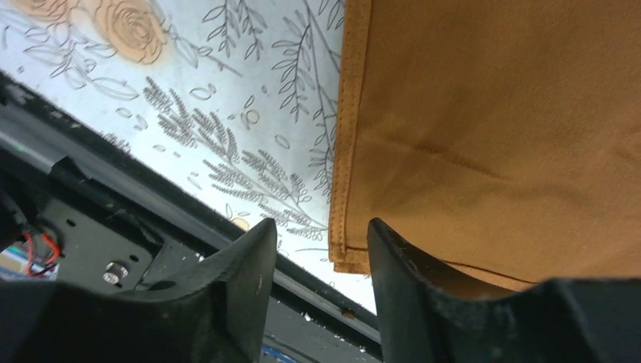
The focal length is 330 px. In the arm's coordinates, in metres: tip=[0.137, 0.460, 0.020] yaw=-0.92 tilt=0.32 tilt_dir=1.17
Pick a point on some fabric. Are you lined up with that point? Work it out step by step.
Fabric: pixel (488, 139)
Going straight down, the gripper lands at: (325, 210)
Gap right in the picture ≈ 0.065 m
Gap up in the picture ≈ 0.042 m
Picture right, in the arm's axes = (cos(yaw), sin(yaw)) = (cos(-0.92), sin(-0.92)) = (0.606, -0.796)
Picture up, in the arm's axes = (-sin(yaw), cos(yaw)) = (0.796, 0.606)
Move = gap right * picture right + gap up * picture up = 0.065 * (0.606, -0.796) + 0.042 * (0.796, 0.606) = (0.073, -0.026) m
New position = tip + move = (0.137, 0.460) + (0.073, -0.026) = (0.210, 0.434) m
Distance to move = sqrt(0.073^2 + (-0.026)^2) = 0.077 m
Lined up (within 0.02 m)? 0.077 >= 0.02, so no
